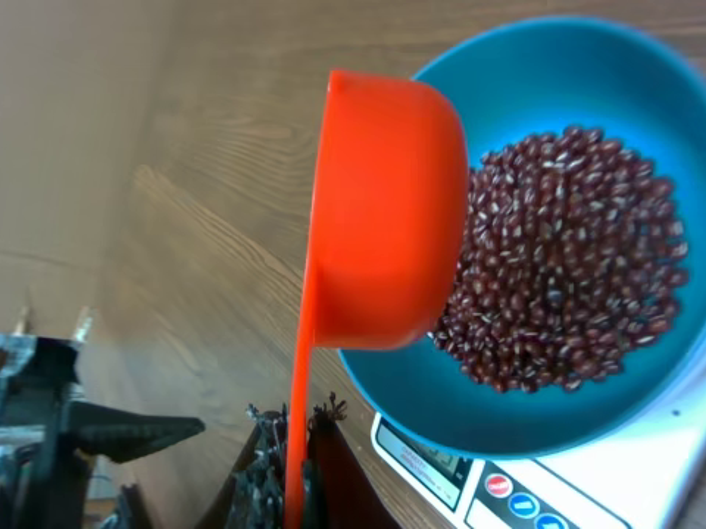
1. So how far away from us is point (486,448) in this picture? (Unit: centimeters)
Around 17.1 centimeters.
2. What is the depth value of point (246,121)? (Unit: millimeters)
Roughly 564 millimeters from the viewpoint.
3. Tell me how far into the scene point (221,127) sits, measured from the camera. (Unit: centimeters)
Maybe 61.0 centimeters.
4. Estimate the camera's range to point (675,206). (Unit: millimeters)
It's roughly 196 millimeters from the lens.
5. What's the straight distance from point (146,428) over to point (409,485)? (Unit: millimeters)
About 168 millimeters.
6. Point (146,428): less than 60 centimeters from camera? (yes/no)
yes
